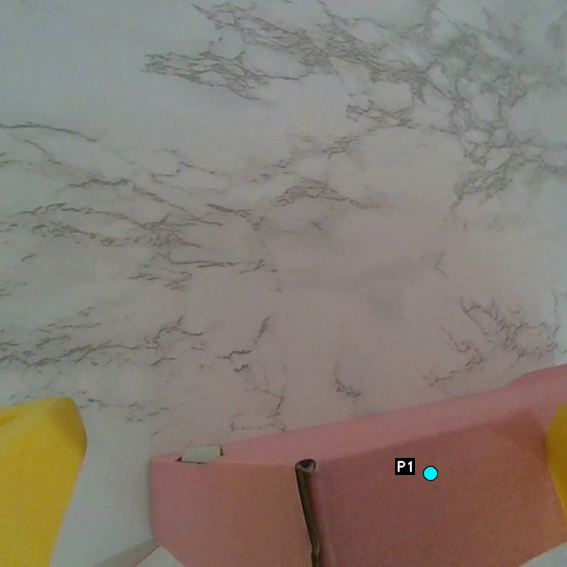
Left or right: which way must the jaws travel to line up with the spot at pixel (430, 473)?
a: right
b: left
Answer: a
